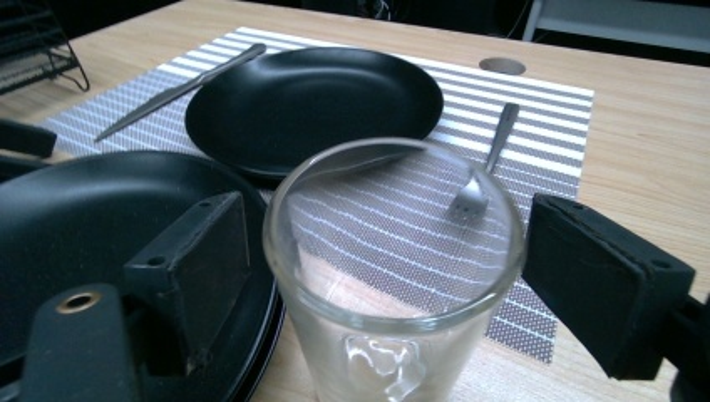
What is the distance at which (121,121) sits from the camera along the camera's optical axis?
13.22 inches

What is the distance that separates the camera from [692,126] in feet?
1.00

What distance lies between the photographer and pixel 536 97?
13.62 inches

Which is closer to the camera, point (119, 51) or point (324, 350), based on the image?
point (324, 350)

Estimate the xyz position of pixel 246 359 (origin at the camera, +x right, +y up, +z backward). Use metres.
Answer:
(-0.041, -0.060, -0.138)

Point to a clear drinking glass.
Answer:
(377, 359)

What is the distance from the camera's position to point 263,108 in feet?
1.08

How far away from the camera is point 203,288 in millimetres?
75

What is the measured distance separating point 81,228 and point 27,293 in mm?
43

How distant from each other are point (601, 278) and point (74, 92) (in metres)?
0.49

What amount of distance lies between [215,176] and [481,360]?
0.586ft

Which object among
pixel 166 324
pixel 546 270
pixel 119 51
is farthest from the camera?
pixel 119 51

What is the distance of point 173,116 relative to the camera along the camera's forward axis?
34.1 centimetres

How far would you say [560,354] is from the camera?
171 mm

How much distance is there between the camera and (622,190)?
0.25 meters

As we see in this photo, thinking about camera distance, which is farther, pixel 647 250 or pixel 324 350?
pixel 324 350

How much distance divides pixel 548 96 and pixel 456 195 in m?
0.29

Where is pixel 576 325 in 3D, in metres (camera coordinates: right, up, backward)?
(0.049, -0.028, -0.080)
